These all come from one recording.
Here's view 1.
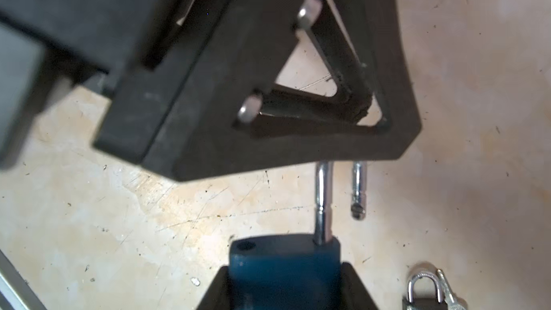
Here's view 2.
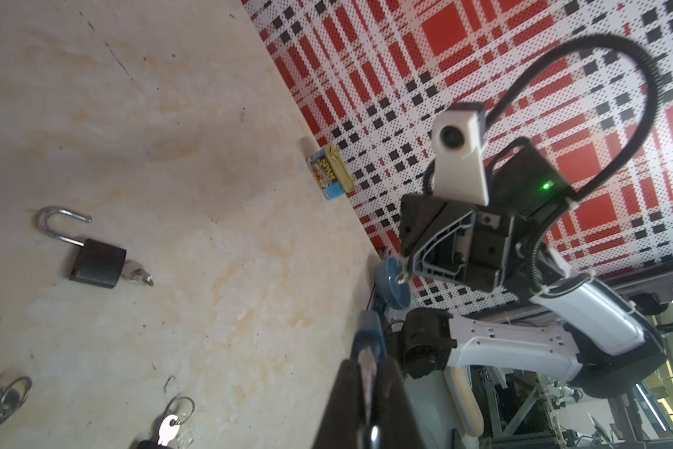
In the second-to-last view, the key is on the right.
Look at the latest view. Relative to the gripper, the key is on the left.
